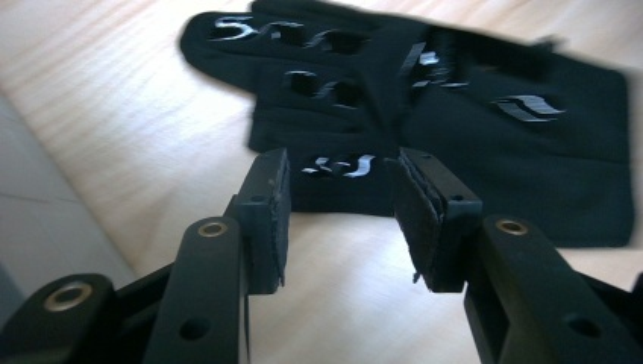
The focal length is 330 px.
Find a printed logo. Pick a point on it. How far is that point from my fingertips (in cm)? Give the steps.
Where the fingertips would meet: at (336, 167), depth ≈ 10.8 cm
Printed logo: at (528, 108), depth ≈ 14.9 cm
Forward = object depth - fingertip depth = 14.9 - 10.8 = 4.1 cm
Right of the fingertips ≈ 8.9 cm
Down from the fingertips ≈ -2.9 cm
Distance = √(forward² + right² + down²) = √(4.1² + 8.9² + (-2.9)²) = 10.2 cm
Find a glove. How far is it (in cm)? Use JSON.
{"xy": [372, 84], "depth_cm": 15.1}
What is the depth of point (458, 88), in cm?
14.7
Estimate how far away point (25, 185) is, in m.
0.11
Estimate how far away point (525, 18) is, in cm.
17.4
